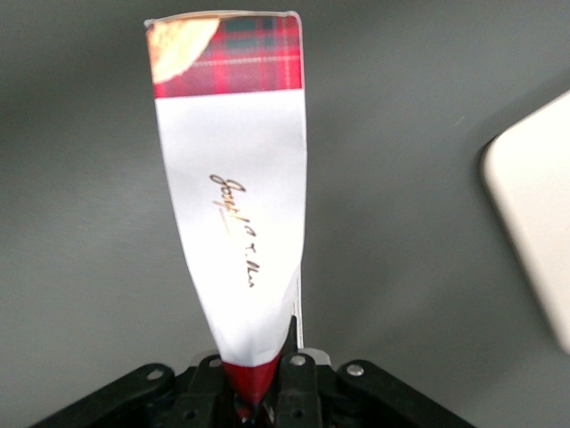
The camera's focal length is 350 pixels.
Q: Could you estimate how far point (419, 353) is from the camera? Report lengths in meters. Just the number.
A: 0.340
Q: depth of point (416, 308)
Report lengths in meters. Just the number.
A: 0.337
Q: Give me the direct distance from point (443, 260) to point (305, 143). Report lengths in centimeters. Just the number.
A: 28.9
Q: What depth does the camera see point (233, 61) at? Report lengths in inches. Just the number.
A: 3.5
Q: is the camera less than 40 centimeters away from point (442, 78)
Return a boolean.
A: True
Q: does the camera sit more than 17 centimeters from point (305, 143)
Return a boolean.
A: False
